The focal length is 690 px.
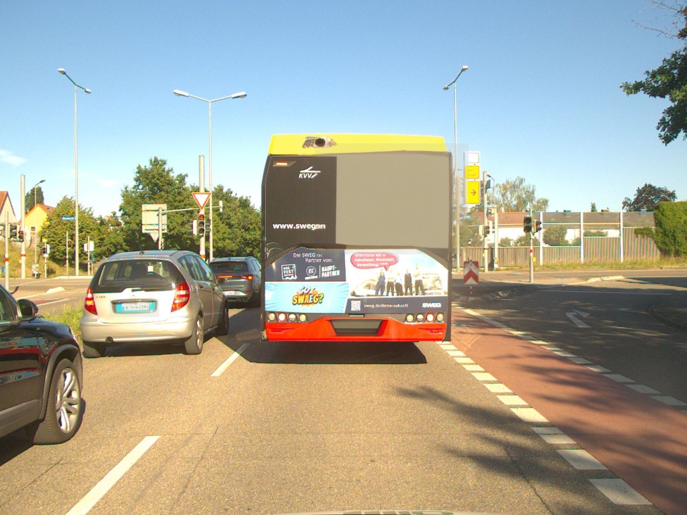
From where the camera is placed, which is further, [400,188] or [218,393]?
[400,188]

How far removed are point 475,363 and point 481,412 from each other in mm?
2977

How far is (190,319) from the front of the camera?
34.3 ft

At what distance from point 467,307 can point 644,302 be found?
6176 millimetres

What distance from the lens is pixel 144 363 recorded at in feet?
33.4

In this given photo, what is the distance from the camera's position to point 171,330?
10354 millimetres

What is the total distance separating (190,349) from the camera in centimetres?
1070

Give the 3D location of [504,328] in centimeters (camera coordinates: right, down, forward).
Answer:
(339, 143, 1457)

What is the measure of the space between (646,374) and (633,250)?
201ft

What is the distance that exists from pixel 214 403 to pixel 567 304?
15787mm

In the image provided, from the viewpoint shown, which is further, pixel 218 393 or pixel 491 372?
pixel 491 372

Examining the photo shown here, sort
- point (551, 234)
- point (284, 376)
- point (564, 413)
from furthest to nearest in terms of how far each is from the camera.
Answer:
point (551, 234) > point (284, 376) > point (564, 413)

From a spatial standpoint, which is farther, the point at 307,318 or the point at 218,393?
the point at 307,318

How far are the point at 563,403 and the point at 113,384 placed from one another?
17.5 feet

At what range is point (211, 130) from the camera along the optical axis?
32.9 metres

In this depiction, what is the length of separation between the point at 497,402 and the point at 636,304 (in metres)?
15.4

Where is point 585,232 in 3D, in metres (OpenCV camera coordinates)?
(27.39, -2.72, 77.63)

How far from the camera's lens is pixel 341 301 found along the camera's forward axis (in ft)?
29.6

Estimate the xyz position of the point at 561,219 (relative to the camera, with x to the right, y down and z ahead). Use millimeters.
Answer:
(20551, -3376, 64865)

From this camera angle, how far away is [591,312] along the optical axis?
60.5 ft

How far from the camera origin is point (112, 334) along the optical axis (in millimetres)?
10351

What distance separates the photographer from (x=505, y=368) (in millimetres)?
9411

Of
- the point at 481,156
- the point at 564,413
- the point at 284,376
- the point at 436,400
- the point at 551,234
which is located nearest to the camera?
the point at 564,413
